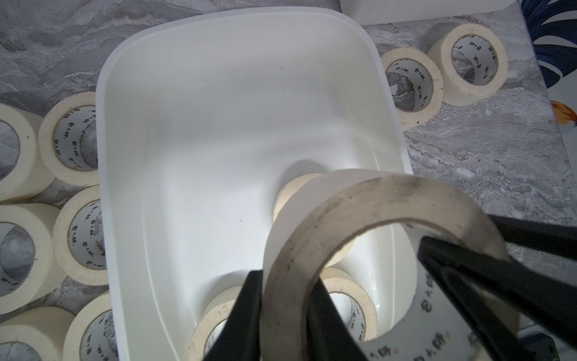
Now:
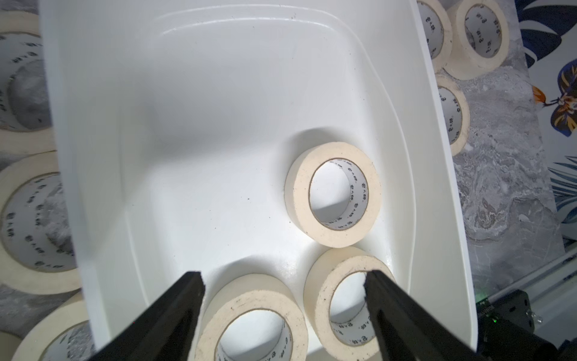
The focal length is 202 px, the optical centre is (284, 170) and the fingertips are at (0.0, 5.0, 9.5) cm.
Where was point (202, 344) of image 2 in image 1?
[194, 338]
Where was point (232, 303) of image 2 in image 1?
[219, 308]
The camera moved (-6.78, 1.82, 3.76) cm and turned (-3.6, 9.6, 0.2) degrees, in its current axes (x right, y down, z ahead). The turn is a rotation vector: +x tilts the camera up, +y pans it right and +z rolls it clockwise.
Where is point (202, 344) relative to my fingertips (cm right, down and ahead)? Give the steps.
Same point in image 1: (194, 338)
Lens distortion: small
With the camera's turn undone = (194, 338) rotated by (3.6, -9.6, -0.2) degrees = (156, 332)
Parallax in x = 156 - 202 = -46 px
Pixels from centre = 156 - 284 = -128 px
Depth = (focal length * move right - pixels from centre * move ahead) / parallax = (202 * (-6.78) - (-128) * 3.76) / (-46) = (-1369.56 - (-481.28)) / (-46) = -888.28 / (-46) = 19.3 cm
Right of the camera ~ -7.8 cm
Down from the camera ~ 15.6 cm
Offset = (right, down, depth) - fingertips = (-7.8, 15.6, 19.3) - (0.0, 5.0, 9.5) = (-7.8, 10.6, 9.8) cm
Would closing now pinch that exact spot? no
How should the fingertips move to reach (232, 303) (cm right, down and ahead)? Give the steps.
Same point in image 1: (219, 308)
Lens distortion: small
With the camera's turn undone = (219, 308) rotated by (3.6, -9.6, -0.2) degrees = (183, 299)
Parallax in x = 183 - 232 = -49 px
Pixels from centre = 183 - 284 = -101 px
Depth = (focal length * move right - pixels from centre * move ahead) / parallax = (202 * (-6.78) - (-101) * 3.76) / (-49) = (-1369.56 - (-379.76)) / (-49) = -989.8 / (-49) = 20.2 cm
Right of the camera ~ -5.1 cm
Down from the camera ~ 12.5 cm
Offset = (right, down, depth) - fingertips = (-5.1, 12.5, 20.2) - (0.0, 5.0, 9.5) = (-5.1, 7.5, 10.7) cm
Would closing now pinch that exact spot? no
